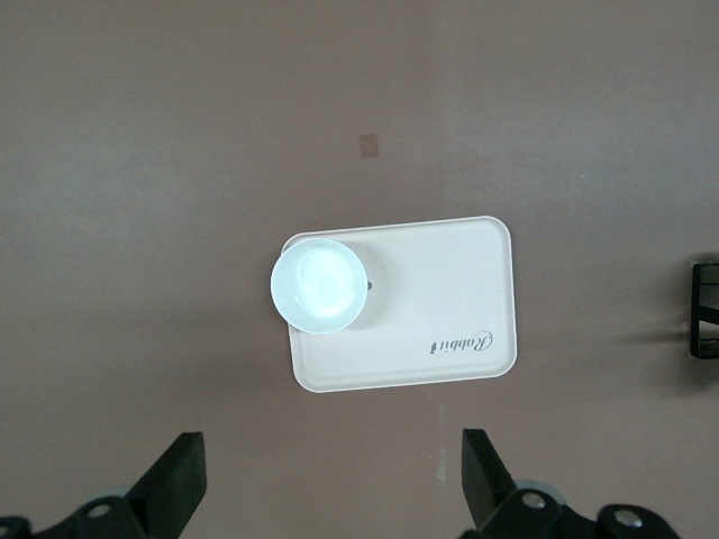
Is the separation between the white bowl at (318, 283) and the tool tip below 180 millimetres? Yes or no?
No
